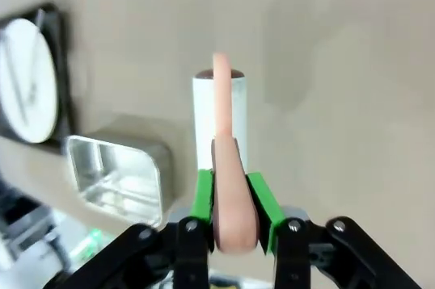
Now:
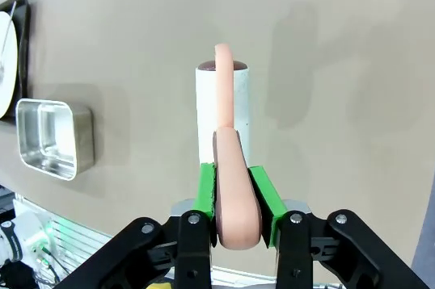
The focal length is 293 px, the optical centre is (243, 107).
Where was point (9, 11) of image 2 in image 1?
[34, 20]
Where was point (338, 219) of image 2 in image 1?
on the gripper
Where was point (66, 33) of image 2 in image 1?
[121, 54]
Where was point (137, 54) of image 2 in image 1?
hidden
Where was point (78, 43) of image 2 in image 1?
[140, 68]
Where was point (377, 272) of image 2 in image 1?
on the gripper
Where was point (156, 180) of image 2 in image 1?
hidden
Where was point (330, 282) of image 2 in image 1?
out of view
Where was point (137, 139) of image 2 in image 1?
hidden
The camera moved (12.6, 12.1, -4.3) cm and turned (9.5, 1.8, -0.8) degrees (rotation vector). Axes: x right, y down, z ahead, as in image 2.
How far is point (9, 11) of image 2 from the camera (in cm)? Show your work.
In image 1: (34, 20)
Lens distortion: too large to triangulate
Depth ≈ 49.5 cm
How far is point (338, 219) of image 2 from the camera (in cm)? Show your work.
In image 1: it moves with the camera, so can't triangulate
Depth ≈ 10.5 cm
